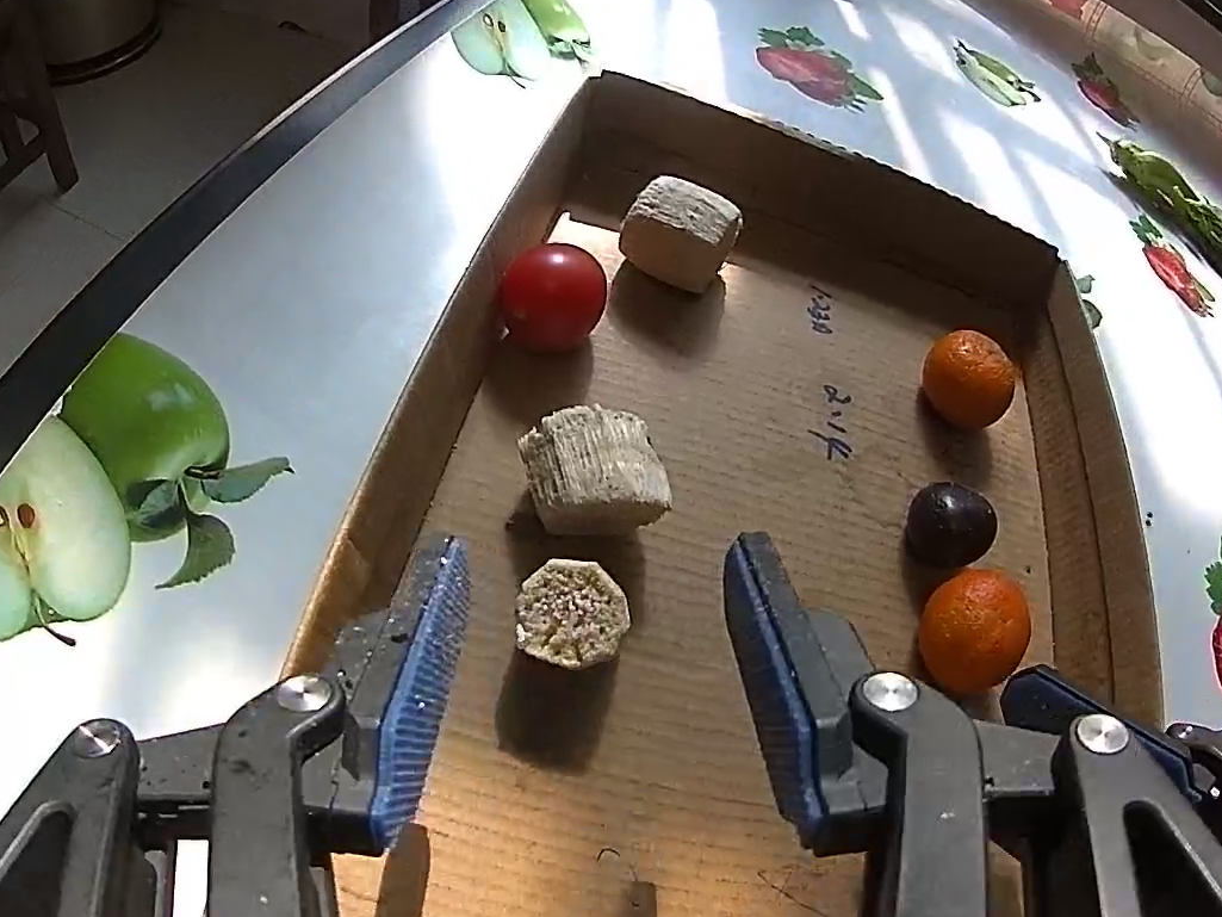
Scanning this photo from bottom to top, which do you reach first, the bigger cob chunk at (595, 470) or the pale corn-cob chunk at (678, 233)? the bigger cob chunk
Does the cardboard tray at (1096, 390) come before or after the image centre in a left-to-right scan? after
If you crop this photo from the top edge downward, is the bigger cob chunk at (595, 470) the last of the two to be cut away, compared with the tomato at (552, 296)? yes
